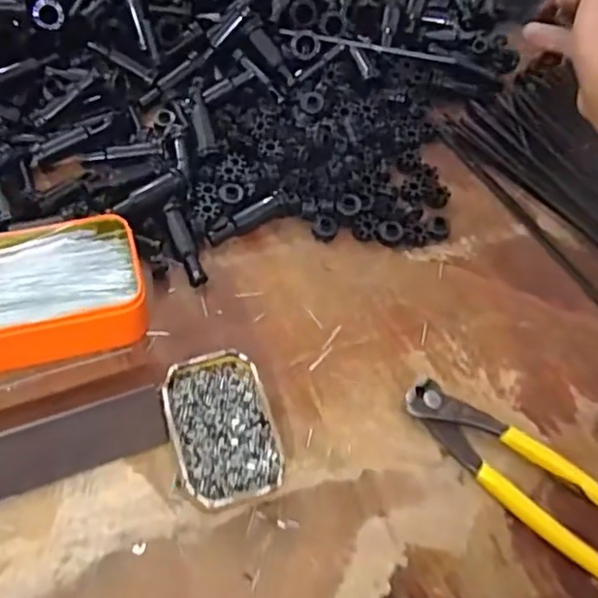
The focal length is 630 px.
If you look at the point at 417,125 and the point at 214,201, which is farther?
the point at 417,125

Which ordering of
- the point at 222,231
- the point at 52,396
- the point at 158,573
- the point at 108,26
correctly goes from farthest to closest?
the point at 108,26 > the point at 222,231 > the point at 52,396 > the point at 158,573

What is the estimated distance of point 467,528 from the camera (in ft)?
1.278

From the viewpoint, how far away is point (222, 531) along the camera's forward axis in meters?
0.369

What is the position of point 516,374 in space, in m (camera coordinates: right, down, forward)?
(0.143, 0.049, 0.443)

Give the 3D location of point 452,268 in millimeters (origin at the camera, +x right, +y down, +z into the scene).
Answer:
(112, -24, 479)

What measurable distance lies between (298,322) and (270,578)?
160 millimetres

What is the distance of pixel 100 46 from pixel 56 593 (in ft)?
1.363

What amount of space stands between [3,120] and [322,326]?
28.3 centimetres

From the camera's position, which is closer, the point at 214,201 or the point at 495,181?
the point at 214,201

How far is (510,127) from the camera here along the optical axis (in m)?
0.539

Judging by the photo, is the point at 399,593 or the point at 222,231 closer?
the point at 399,593

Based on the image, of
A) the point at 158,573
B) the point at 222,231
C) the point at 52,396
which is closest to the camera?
the point at 158,573

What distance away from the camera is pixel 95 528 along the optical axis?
0.357 m

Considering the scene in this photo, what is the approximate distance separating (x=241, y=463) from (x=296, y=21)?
1.220 feet

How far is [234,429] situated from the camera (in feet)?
1.273

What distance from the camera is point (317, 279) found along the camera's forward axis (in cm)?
45.8

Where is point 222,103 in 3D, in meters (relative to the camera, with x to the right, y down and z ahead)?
(-0.065, -0.165, 0.512)

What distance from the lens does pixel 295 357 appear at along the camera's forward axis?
42.7cm

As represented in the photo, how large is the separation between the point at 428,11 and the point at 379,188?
239 mm

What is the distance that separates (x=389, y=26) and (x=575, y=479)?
39.3 centimetres

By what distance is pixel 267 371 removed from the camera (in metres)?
0.418

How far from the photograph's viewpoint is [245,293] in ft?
1.463
